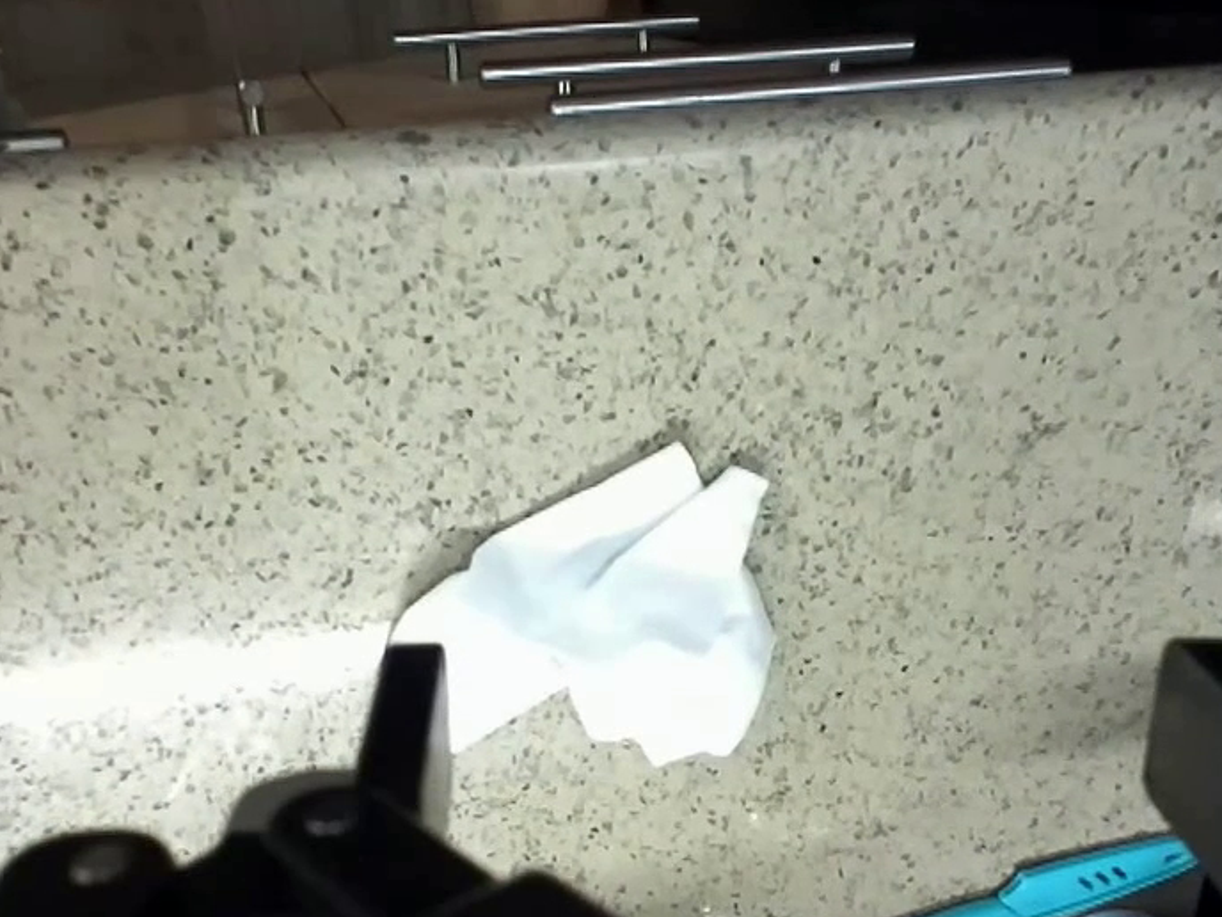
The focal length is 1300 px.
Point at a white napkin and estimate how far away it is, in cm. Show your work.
Location: (601, 605)
Edge pixels: (404, 614), (761, 601)
Apparent span = √((761 − 404)² + (614 − 601)²) = 357 px
Real span ≈ 12.1 cm
Distance from the camera = focal length × real span ÷ apparent span = 1300 × 12.1 ÷ 357 = 44.1 cm
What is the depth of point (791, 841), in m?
0.503
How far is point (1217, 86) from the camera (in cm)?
42.0
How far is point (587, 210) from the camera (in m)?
0.385
